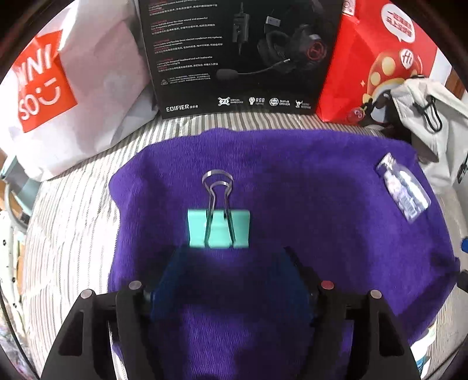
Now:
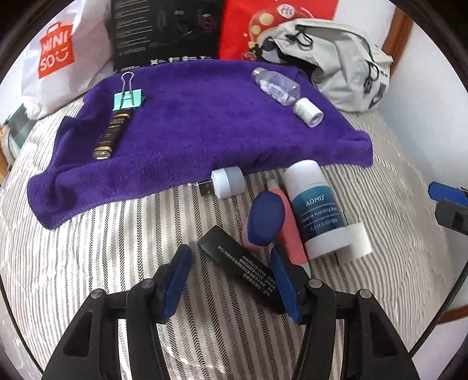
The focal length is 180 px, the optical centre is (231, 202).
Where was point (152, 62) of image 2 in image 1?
[221, 101]
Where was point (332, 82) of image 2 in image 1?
[435, 167]
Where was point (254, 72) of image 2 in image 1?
[385, 163]
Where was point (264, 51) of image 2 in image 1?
[374, 108]
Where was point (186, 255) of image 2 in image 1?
on the gripper
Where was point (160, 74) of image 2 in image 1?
[261, 153]
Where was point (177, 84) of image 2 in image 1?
[290, 175]
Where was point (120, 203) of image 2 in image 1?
out of view
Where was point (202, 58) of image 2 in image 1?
[298, 104]
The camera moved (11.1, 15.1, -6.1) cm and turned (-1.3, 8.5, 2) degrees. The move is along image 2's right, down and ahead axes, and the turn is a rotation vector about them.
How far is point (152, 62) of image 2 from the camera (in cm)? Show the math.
Match in image 1: (221, 101)
Lens distortion: too large to triangulate
Depth by eye ~ 24.9 cm
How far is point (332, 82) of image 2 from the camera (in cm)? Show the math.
Match in image 1: (435, 167)
Lens distortion: too large to triangulate
Depth by eye ~ 23.5 cm
